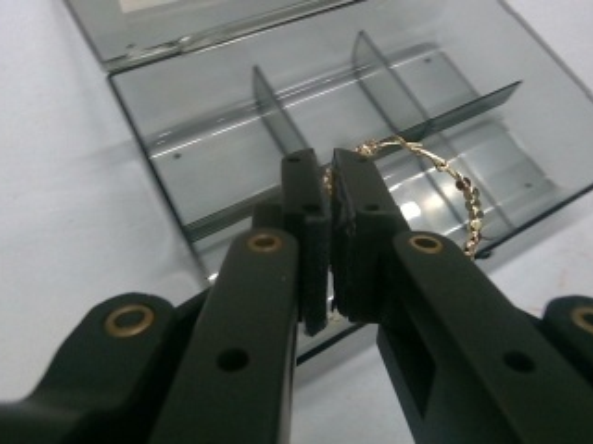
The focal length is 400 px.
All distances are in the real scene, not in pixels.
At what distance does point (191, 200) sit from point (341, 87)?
0.332 feet

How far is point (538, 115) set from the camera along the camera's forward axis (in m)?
0.223

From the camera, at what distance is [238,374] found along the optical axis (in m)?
0.051

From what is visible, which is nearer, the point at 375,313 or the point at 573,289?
the point at 375,313

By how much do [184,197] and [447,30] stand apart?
0.616 feet

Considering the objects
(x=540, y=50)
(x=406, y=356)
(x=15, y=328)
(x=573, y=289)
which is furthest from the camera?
(x=540, y=50)

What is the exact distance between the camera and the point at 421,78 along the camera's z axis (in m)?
0.226

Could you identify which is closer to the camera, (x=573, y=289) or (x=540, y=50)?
(x=573, y=289)

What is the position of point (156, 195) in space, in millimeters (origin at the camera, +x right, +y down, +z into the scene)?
(-62, -12, 177)

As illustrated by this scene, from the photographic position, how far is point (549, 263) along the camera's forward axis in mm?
189

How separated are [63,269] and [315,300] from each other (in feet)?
0.387

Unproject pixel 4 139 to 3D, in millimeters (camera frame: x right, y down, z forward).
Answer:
(-130, -37, 178)

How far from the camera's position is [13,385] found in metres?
0.141

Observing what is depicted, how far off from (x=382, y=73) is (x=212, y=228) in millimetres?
129

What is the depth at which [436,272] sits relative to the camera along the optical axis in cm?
7.1

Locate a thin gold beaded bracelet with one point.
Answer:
[473, 208]

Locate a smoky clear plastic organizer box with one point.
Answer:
(551,119)

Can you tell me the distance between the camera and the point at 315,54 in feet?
0.729

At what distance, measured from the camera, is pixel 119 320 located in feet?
0.208
